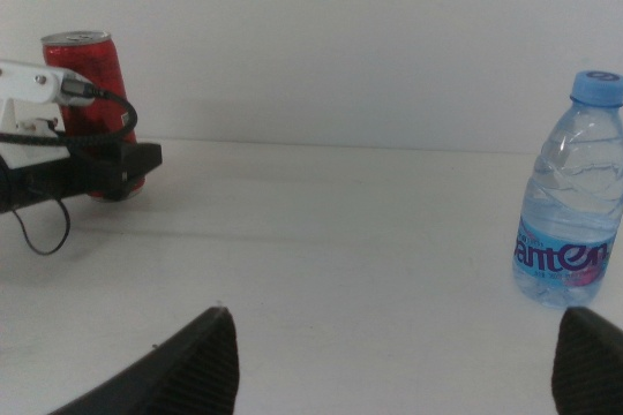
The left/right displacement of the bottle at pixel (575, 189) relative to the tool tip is 5.1 inches right.
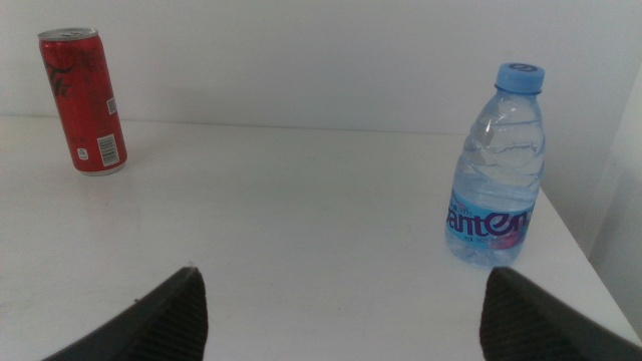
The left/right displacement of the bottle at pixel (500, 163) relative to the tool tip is 5.1 inches right.
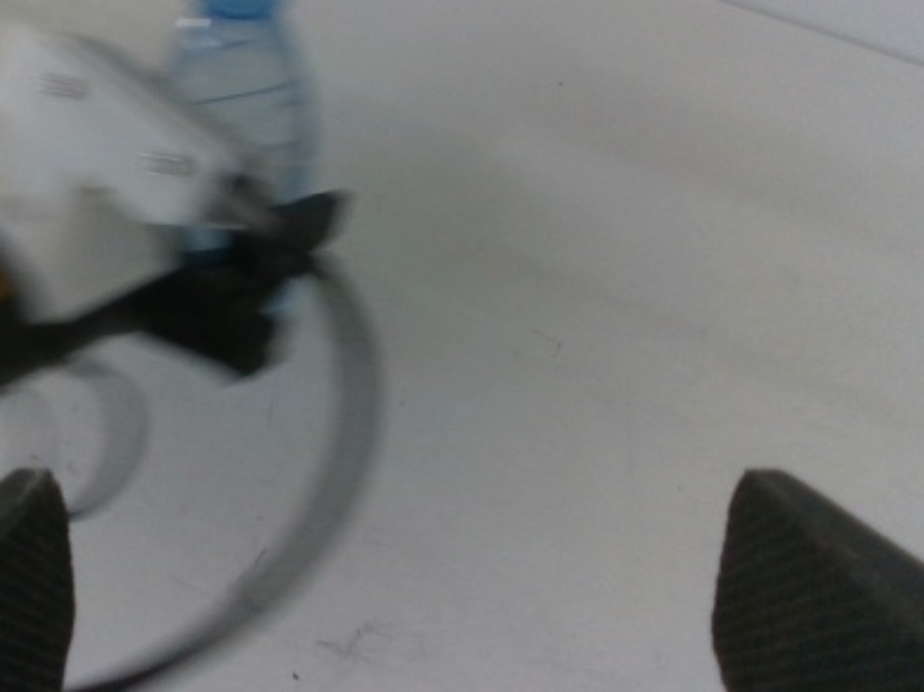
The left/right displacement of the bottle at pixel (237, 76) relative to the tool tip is 1.8 inches left.
